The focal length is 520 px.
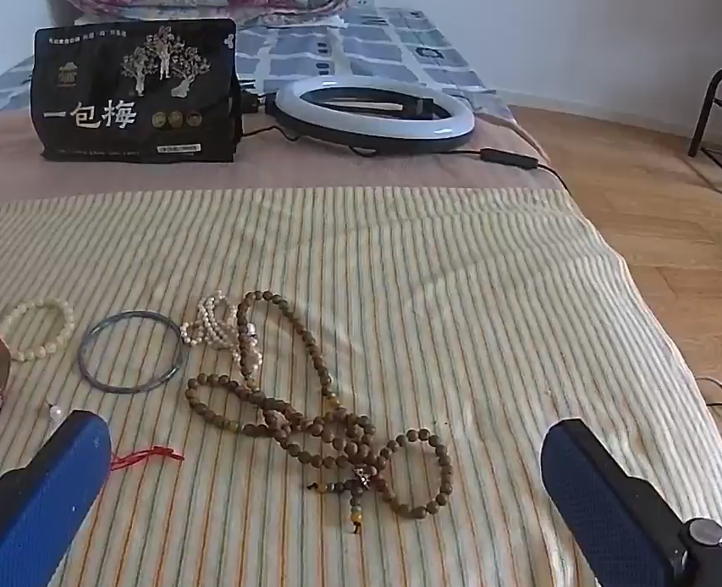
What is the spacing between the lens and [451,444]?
0.284 meters

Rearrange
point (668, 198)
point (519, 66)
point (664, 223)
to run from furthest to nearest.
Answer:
1. point (519, 66)
2. point (668, 198)
3. point (664, 223)

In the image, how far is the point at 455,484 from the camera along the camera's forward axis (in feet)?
0.857

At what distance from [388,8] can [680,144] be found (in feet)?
4.149

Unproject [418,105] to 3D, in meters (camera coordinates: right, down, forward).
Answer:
(0.077, -0.241, 0.640)

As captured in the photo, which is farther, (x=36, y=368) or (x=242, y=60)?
(x=242, y=60)

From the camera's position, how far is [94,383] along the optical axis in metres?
0.283

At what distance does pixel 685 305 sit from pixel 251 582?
1.053m

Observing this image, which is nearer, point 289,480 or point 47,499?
point 47,499

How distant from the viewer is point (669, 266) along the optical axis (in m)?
1.067

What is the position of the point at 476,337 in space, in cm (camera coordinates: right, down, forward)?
(7.9, 3.1, 35.2)

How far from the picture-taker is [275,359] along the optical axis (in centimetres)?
32.1

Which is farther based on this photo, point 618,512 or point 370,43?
point 370,43

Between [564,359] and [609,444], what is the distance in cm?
7.4

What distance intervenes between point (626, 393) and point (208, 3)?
120.3cm

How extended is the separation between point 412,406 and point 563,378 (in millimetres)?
109

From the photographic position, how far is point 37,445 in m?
0.246

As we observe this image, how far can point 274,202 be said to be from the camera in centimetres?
46.0

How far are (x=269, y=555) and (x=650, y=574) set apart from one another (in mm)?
200

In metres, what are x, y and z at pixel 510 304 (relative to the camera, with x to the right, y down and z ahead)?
(0.112, 0.009, 0.379)

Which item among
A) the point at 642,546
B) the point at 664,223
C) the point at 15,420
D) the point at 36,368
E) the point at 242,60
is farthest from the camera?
the point at 664,223

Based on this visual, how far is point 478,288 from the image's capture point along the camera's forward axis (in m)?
0.391

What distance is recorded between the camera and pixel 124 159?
20.06 inches
